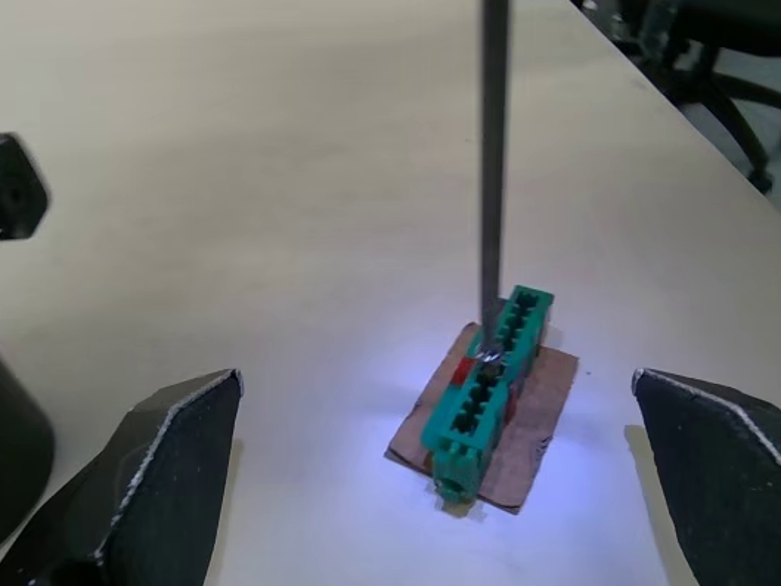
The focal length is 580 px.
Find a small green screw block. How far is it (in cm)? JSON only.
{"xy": [474, 409], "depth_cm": 10.4}
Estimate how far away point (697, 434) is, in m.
0.082
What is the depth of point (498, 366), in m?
0.107
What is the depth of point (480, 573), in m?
0.097
